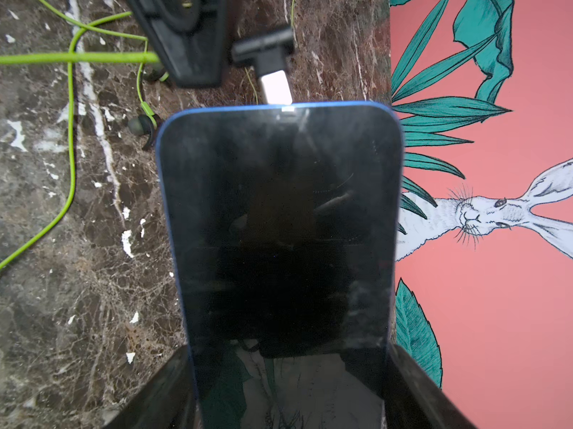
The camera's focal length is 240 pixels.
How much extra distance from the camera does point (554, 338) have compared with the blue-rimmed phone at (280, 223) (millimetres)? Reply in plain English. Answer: Point (554, 338) sits deeper in the scene than the blue-rimmed phone at (280, 223), by 271 mm.
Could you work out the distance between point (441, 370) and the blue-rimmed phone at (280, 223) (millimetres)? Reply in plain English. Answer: Straight-line distance, point (441, 370) to the blue-rimmed phone at (280, 223): 543 mm.
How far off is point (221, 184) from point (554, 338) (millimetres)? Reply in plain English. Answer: Measured in 3D, the distance from point (554, 338) to point (221, 184) is 521 mm.
